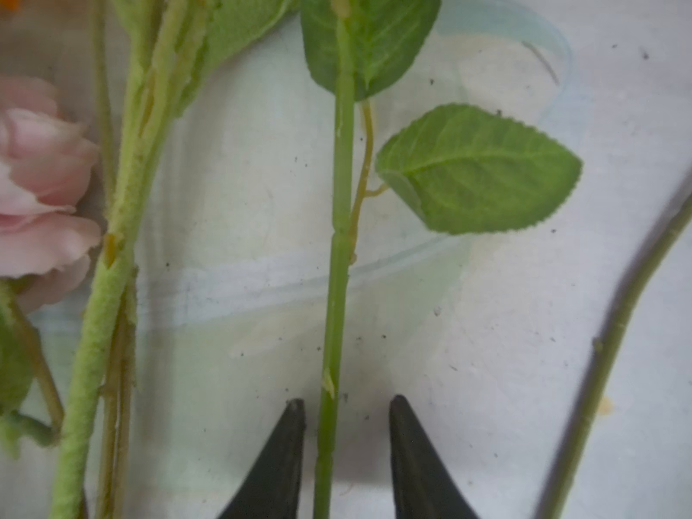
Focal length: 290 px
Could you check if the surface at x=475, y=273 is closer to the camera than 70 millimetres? nope
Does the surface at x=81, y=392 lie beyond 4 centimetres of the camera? yep
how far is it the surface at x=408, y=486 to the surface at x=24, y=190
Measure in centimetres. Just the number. 12.2
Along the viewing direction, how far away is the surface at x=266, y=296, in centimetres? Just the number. 10.1
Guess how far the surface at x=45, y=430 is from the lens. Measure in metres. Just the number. 0.084
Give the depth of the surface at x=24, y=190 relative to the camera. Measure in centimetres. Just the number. 7.6
